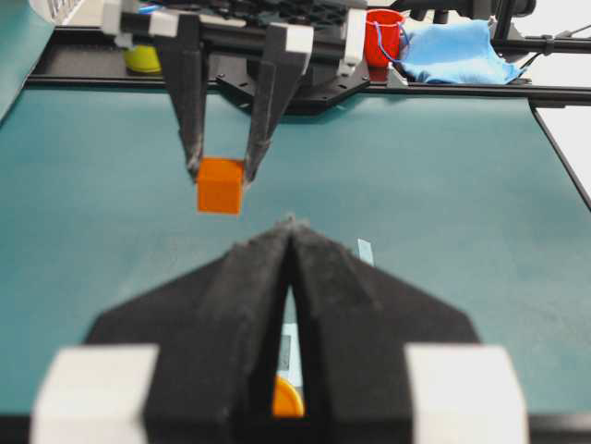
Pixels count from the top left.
Query: Give a pixel on a red cup, and its distance along the optical axis in m.
Result: column 383, row 35, 0.893m
Query: Give a pixel on the block, and its distance along the optical axis in m.
Result: column 220, row 185, 0.277m
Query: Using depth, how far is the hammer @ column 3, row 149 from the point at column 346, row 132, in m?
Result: I'd need a view that shows the hammer, and this one doesn't.
Query: Point to a blue cloth, then give the depth in m.
Result: column 452, row 51, 0.877m
